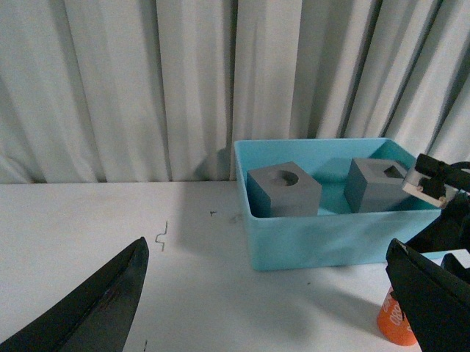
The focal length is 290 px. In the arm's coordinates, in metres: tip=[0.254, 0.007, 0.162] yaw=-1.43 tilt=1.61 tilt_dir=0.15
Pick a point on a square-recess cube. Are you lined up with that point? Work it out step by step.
Square-recess cube: pixel (281, 190)
Going straight down, the gripper lands: below the image
Error right in the image: about 0.067 m
Error up in the image: about 0.305 m
Image right, in the arm's axes = (cos(yaw), sin(yaw)) = (cos(-1.43), sin(-1.43)) = (0.140, -0.990)
Image up, in the arm's axes = (-sin(yaw), cos(yaw)) = (0.990, 0.140)
Move = error right * image right + error up * image up = 0.067 * (0.140, -0.990) + 0.305 * (0.990, 0.140) = (0.311, -0.024) m
Target = tip + move = (0.254, 0.007) + (0.311, -0.024) = (0.565, -0.017) m
Distance to move = sqrt(0.311^2 + (-0.024)^2) = 0.312 m
Lined up (within 0.02 m)? 0.312 >= 0.02, so no
